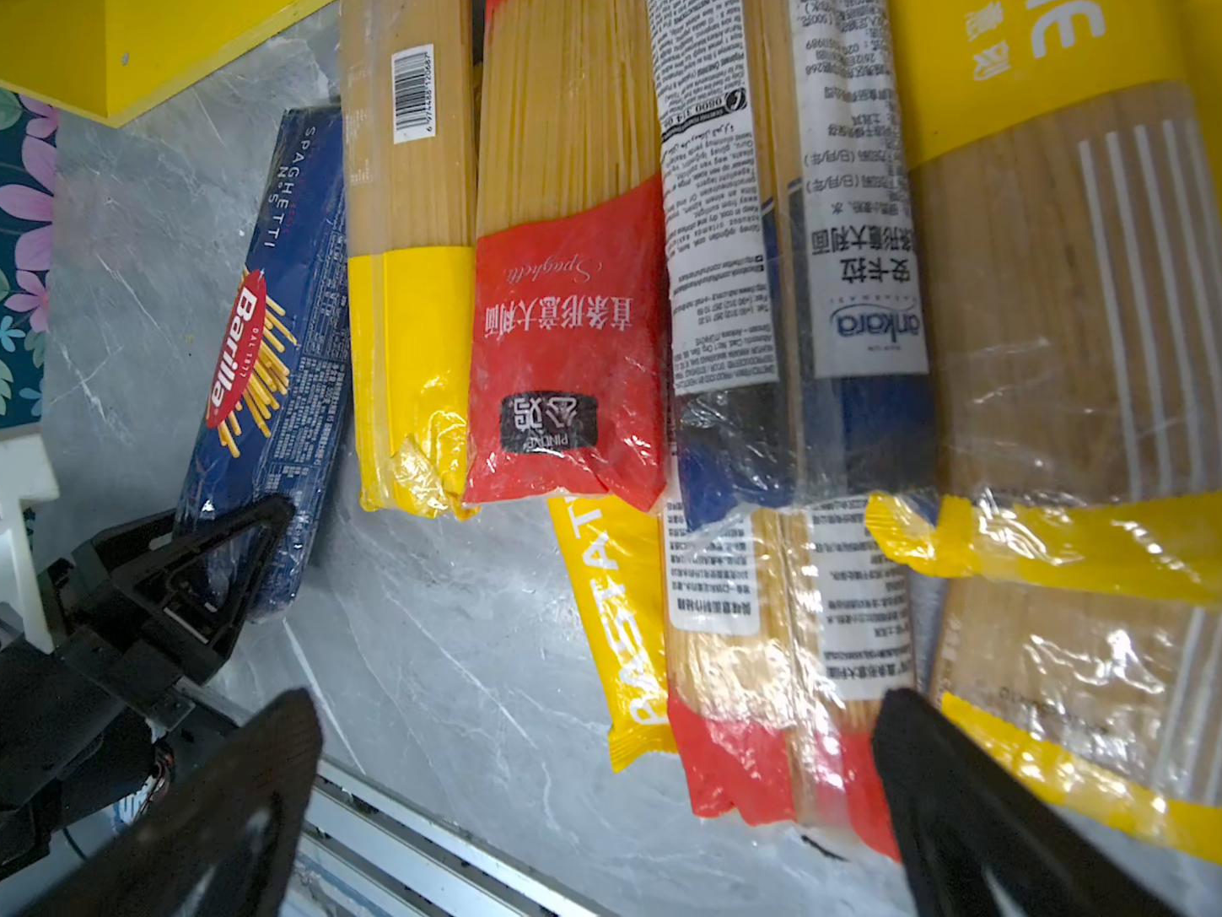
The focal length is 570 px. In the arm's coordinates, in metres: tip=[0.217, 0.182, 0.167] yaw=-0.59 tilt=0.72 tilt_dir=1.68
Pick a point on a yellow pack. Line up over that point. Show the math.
Yellow pack: pixel (609, 539)
Where the gripper would land: (754, 567)
Gap right in the image ~ -0.061 m
Gap up in the image ~ 0.003 m
Image right, in the arm's axes = (cos(yaw), sin(yaw)) = (cos(-0.59), sin(-0.59)) = (0.831, -0.556)
Image up, in the arm's axes = (-sin(yaw), cos(yaw)) = (0.556, 0.831)
Move = gap right * image right + gap up * image up = -0.061 * (0.831, -0.556) + 0.003 * (0.556, 0.831) = (-0.049, 0.036) m
Goal = tip + move = (0.217, 0.182) + (-0.049, 0.036) = (0.168, 0.218) m
Length of the move = sqrt((-0.049)**2 + 0.036**2) = 0.061 m
Lined up before moving (within 0.02 m)? 0.061 >= 0.02, so no
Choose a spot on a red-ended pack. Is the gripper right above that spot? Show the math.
Red-ended pack: pixel (569, 338)
Where the gripper would land: (754, 567)
Gap right in the image ~ -0.059 m
Gap up in the image ~ 0.076 m
Image right, in the arm's axes = (cos(yaw), sin(yaw)) = (cos(-0.59), sin(-0.59)) = (0.831, -0.556)
Image up, in the arm's axes = (-sin(yaw), cos(yaw)) = (0.556, 0.831)
Move = gap right * image right + gap up * image up = -0.059 * (0.831, -0.556) + 0.076 * (0.556, 0.831) = (-0.007, 0.096) m
Goal = tip + move = (0.217, 0.182) + (-0.007, 0.096) = (0.210, 0.278) m
Length of the move = sqrt((-0.007)**2 + 0.096**2) = 0.096 m
Lined up (within 0.02 m)? 0.096 >= 0.02, so no
